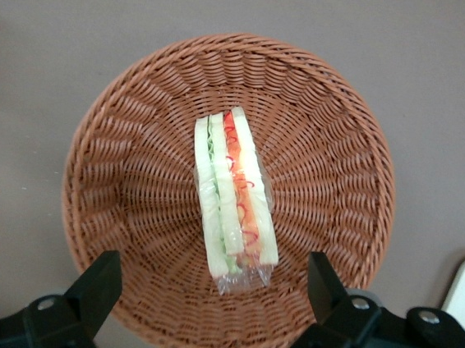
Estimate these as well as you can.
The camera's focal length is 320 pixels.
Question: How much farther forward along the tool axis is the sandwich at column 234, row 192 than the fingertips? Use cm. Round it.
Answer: The gripper's remaining advance to be level with the sandwich at column 234, row 192 is 8 cm.

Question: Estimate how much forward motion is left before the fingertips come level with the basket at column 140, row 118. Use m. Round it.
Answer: The along-axis distance from the fingertips to the basket at column 140, row 118 works out to 0.15 m.

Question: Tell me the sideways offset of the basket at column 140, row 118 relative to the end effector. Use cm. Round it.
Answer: Laterally, the basket at column 140, row 118 lies away from the gripper tips by 8 cm to the left.

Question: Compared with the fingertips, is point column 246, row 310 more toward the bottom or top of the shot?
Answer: Point column 246, row 310 is closer to the bottom edge than the fingertips.

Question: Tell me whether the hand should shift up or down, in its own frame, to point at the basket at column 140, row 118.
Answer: In the gripper frame, pointing straight at the basket at column 140, row 118 requires the gripper to move up.

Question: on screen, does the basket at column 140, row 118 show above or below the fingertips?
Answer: In the shot, the basket at column 140, row 118 is above the fingertips.

